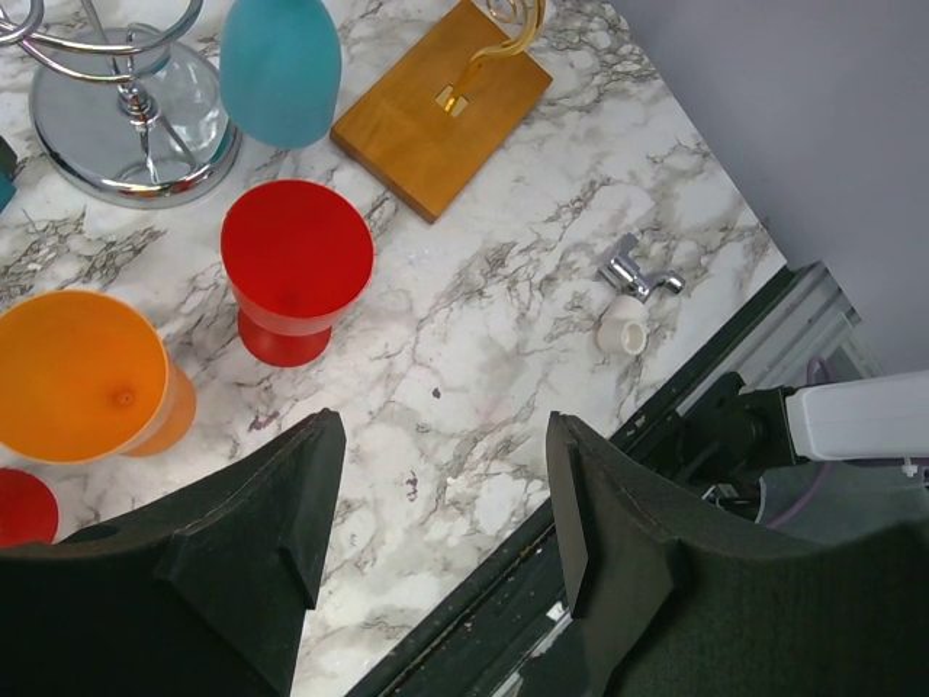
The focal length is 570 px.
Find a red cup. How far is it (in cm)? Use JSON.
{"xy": [298, 247], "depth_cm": 33.0}
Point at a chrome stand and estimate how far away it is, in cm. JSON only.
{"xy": [131, 122], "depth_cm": 43.6}
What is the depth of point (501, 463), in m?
0.51
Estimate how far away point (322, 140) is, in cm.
50.9
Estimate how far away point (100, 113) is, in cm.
43.0
